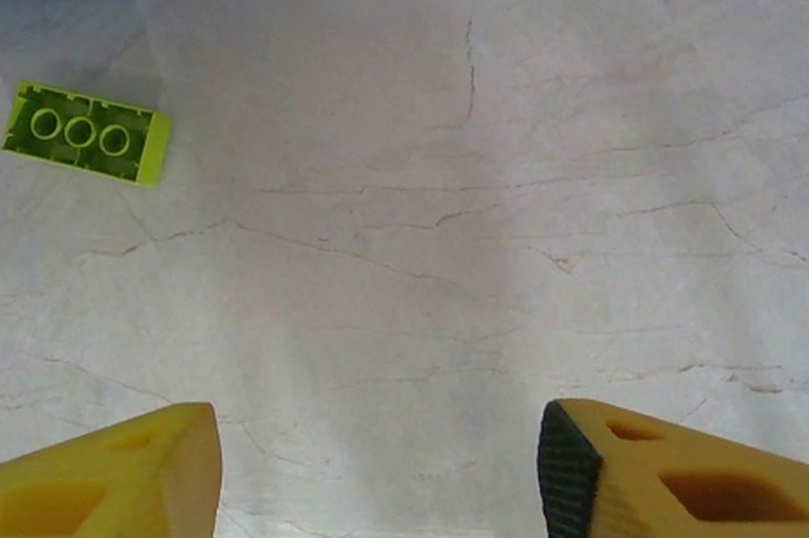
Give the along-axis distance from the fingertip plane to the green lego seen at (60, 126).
20.2 cm
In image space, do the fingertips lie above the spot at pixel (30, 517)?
yes
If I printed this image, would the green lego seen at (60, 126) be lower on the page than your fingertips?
no
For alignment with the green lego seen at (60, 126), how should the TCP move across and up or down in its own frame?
13.3 cm left, 3.5 cm down
